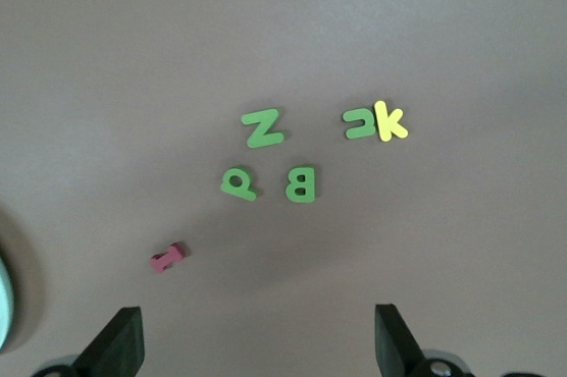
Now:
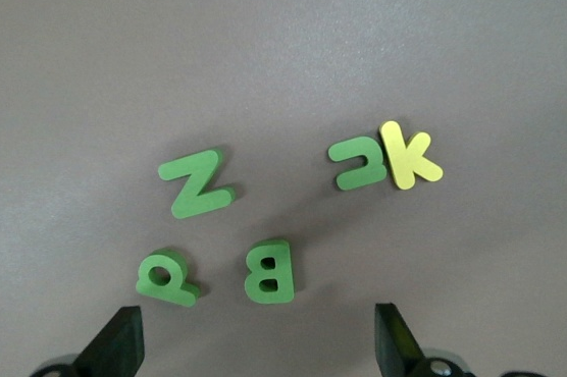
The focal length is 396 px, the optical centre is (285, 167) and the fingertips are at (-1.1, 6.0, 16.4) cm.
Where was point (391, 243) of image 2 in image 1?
[374, 173]
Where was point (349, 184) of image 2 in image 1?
[353, 136]
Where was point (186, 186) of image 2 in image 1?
[256, 129]
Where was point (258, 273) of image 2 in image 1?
[294, 184]
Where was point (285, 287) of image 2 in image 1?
[309, 193]
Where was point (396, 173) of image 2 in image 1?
[380, 131]
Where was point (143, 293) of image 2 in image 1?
[224, 191]
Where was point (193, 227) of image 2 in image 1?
[258, 154]
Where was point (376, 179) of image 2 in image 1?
[369, 134]
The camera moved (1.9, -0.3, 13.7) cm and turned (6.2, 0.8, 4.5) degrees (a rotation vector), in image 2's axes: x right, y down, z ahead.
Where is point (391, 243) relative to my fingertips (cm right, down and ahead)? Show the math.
Match in image 1: (374, 173)
Lens distortion: small
Corrected for the turn = (374, 173) rotated by (-6.2, -0.8, -4.5) degrees = (371, 209)
Shift in y = 209 - 243 = -34 px
Pixels from centre = 209 - 167 = 42 px
Depth = (focal length × move down - pixels from centre × move ahead) / shift = (396 × (-0.3) - 42 × 13.7) / (-34) = (-118.8 - 575.4) / (-34) = -694.2 / (-34) = 20.4 cm
Right of the camera = (x - centre x) × depth / focal length = (391 - 285) × 20.4 / 396 = 5.5 cm
Down from the camera = (y - centre y) × depth / focal length = (243 - 167) × 20.4 / 396 = 3.9 cm
Offset = (right, down, depth) - fingertips = (5.5, 3.9, 20.4) - (-1.1, 6.0, 16.4) = (6.6, -2.1, 4.0) cm
Would closing now pinch that exact spot? no
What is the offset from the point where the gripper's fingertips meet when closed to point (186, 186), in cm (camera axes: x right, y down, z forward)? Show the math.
Match in image 1: (256, 129)
Lens distortion: small
Corrected for the turn = (256, 129) rotated by (-6.2, -0.8, -4.5) degrees = (249, 175)
Shift in x = 249 - 186 = 63 px
Pixels from centre = 249 - 285 = -36 px
Depth = (focal length × move right - pixels from centre × move ahead) / shift = (396 × 1.9 - (-36) × 13.7) / 63 = (752.4 - (-493.2)) / 63 = 1245.6 / 63 = 19.8 cm
Right of the camera = (x - centre x) × depth / focal length = (186 - 285) × 19.8 / 396 = -5.0 cm
Down from the camera = (y - centre y) × depth / focal length = (186 - 167) × 19.8 / 396 = 0.9 cm
Offset = (right, down, depth) - fingertips = (-5.0, 0.9, 19.8) - (-1.1, 6.0, 16.4) = (-3.9, -5.1, 3.4) cm
Would closing now pinch that exact spot? no
